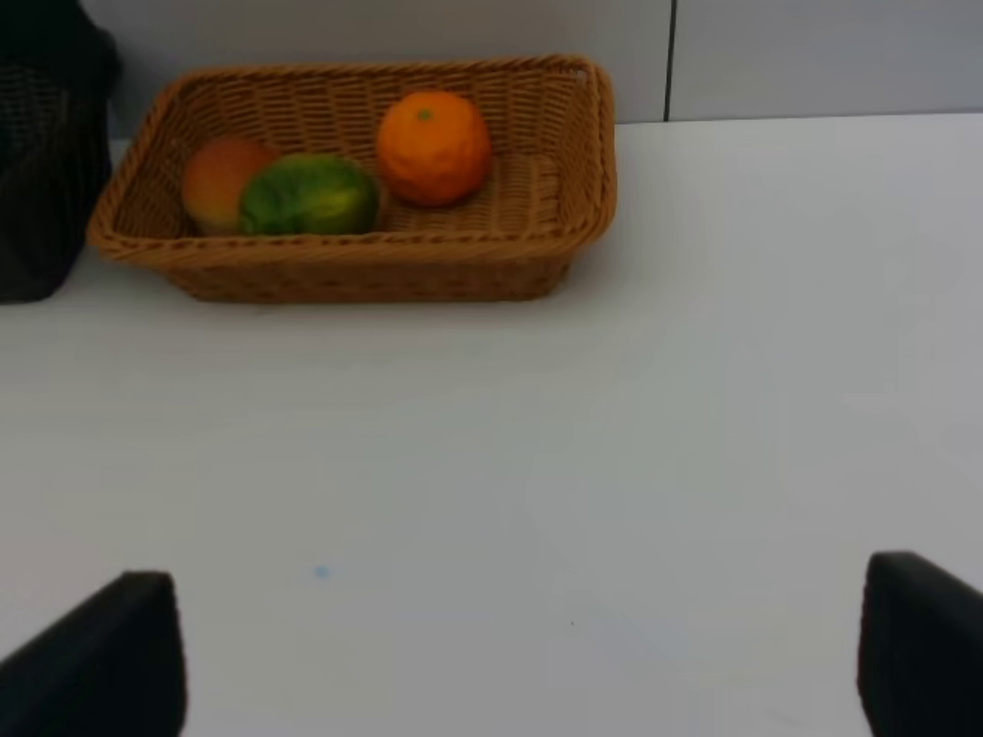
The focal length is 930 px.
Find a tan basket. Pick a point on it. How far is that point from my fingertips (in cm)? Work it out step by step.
Where the fingertips would meet: at (513, 603), depth ≈ 12.0 cm
Tan basket: at (355, 261), depth ≈ 49.7 cm
Ahead = object depth - fingertip depth = 49.7 - 12.0 = 37.7 cm
Right of the fingertips ≈ -7.6 cm
Down from the fingertips ≈ -8.8 cm
Total distance = √(ahead² + right² + down²) = √(37.7² + (-7.6)² + (-8.8)²) = 39.5 cm
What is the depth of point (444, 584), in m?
0.43
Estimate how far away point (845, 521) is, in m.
0.44
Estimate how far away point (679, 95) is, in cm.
64.1
